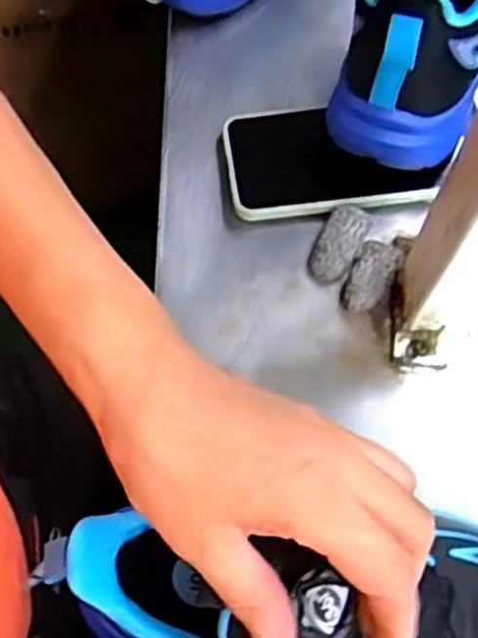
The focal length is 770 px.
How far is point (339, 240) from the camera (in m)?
0.446
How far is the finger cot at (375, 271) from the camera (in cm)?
44.9
